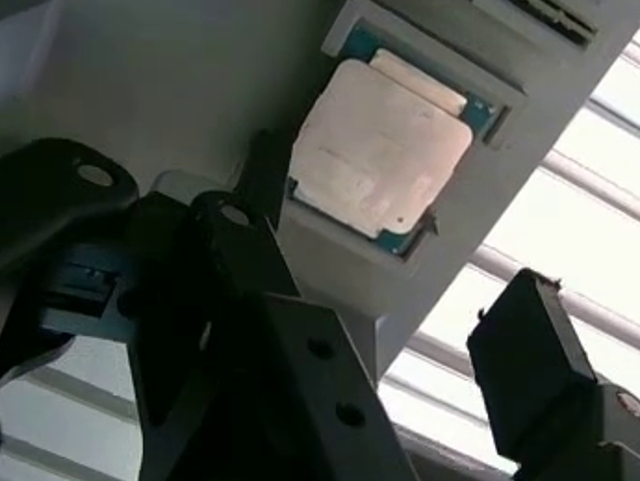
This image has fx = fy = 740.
From the camera, how far is the spot at (x=82, y=34)?
21.1 cm
Please report the distance between the lens and the cpu located at (x=377, y=151).
20.6 cm
Depth-wise, the spot at (x=10, y=403) or the spot at (x=301, y=255): which comes first?
The spot at (x=301, y=255)
Tell me which of the spot at (x=54, y=454) and the spot at (x=210, y=116) is more distant from the lens.
The spot at (x=54, y=454)
If you stretched a string from the cpu located at (x=377, y=151) straight to the spot at (x=10, y=403), how long would it be?
17.4 cm
If you measured from the camera, would the spot at (x=260, y=73) or the spot at (x=384, y=318) be closer?
The spot at (x=260, y=73)
Can you measure the spot at (x=384, y=318) to the spot at (x=54, y=454)?
14.5 cm
